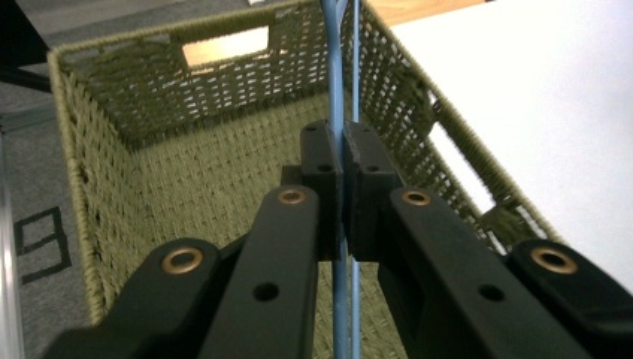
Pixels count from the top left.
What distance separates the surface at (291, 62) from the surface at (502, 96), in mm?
About 272 mm.
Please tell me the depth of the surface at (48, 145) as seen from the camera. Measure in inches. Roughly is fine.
The depth is 45 in.
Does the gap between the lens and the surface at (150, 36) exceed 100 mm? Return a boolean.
True
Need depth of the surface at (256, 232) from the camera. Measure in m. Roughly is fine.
The camera is 0.07 m from the surface at (256, 232).
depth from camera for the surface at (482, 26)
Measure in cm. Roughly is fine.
Approximately 48 cm.
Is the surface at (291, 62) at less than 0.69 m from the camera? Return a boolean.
True
